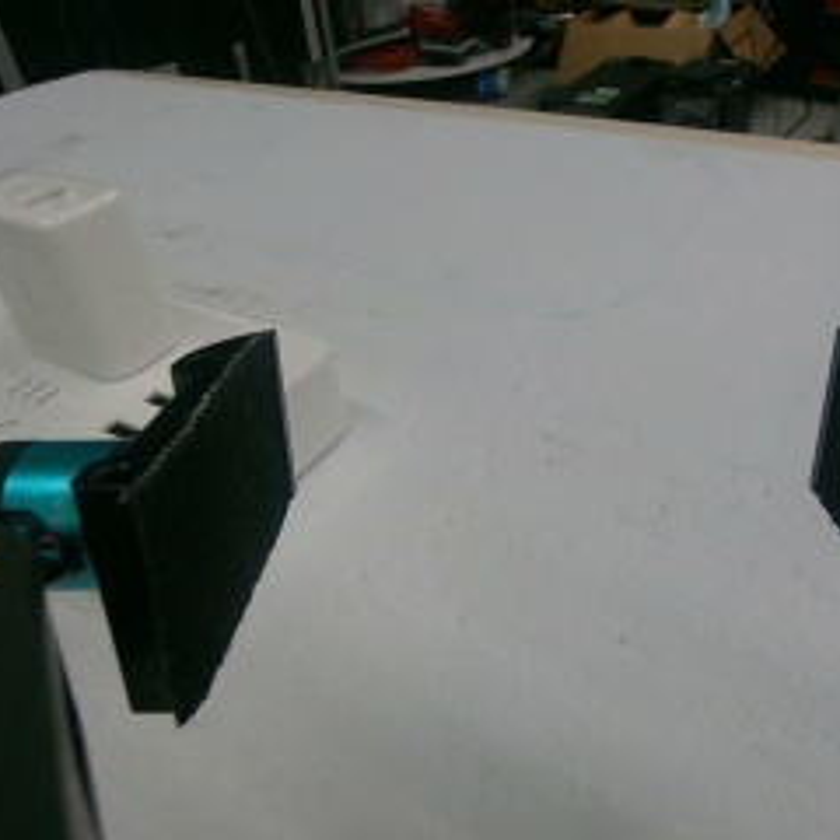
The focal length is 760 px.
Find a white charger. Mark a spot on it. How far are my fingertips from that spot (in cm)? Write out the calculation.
Where the fingertips would meet: pixel (553, 463), depth: about 11.2 cm
White charger: pixel (47, 222), depth: about 18.8 cm
Forward = object depth - fingertip depth = 18.8 - 11.2 = 7.6 cm
Right of the fingertips: about -12.0 cm
Down from the fingertips: about -5.6 cm
Straight-line distance = sqrt(forward^2 + right^2 + down^2) = sqrt(7.6^2 + (-12.0)^2 + (-5.6)^2) = 15.3 cm
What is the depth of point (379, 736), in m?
0.16
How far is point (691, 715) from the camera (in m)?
0.16
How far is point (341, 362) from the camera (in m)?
0.27
